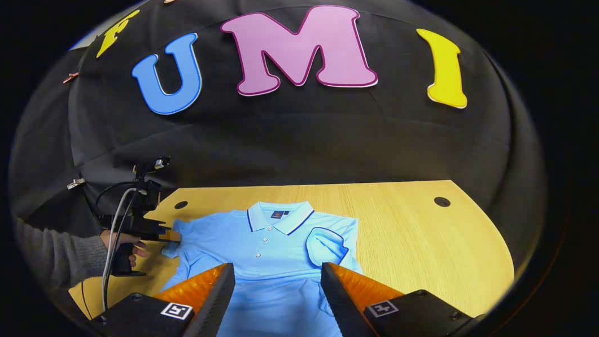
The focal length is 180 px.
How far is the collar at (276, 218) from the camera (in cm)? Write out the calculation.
Physical span ≈ 15.1 cm
Opposite edges: (248, 219), (308, 218)
Span in the image = √((308 − 248)² + (219 − 218)²) = 60 px
Distance = focal length × physical span / span in the image = 180 × 15.1 / 60 = 45.3 cm
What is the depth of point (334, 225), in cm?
38.0
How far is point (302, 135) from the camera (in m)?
0.450
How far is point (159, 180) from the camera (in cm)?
65.1
